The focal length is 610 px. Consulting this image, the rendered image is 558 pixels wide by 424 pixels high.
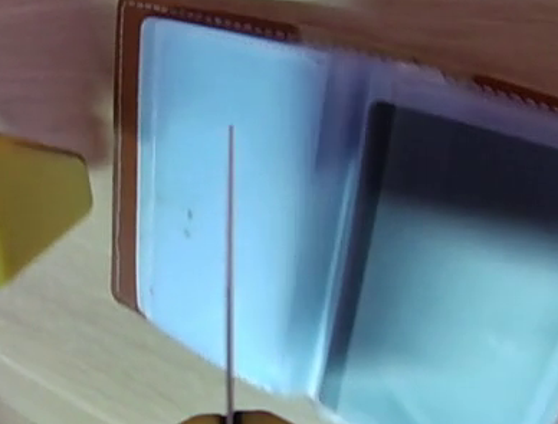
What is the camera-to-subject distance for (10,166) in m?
0.132

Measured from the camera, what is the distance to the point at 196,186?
0.521 feet

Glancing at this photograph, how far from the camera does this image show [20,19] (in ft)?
0.647

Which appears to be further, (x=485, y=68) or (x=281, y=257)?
(x=281, y=257)

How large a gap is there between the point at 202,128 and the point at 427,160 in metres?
0.060

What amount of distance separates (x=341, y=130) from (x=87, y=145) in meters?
0.104

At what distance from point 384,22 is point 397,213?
1.63 inches

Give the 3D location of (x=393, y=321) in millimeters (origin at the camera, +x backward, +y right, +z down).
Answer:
(-138, 27, 26)

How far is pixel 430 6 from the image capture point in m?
0.120

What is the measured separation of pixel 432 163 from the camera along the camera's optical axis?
12.1 centimetres

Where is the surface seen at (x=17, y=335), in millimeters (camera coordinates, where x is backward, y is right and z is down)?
(-280, -129, 65)

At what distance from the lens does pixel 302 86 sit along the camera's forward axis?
13.2 centimetres

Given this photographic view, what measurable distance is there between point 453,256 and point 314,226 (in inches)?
1.35

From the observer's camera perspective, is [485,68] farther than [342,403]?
No

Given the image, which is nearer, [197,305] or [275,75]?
[275,75]

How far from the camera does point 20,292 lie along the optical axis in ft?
0.859

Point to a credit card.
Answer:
(229,263)

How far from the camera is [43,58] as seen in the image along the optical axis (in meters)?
0.197
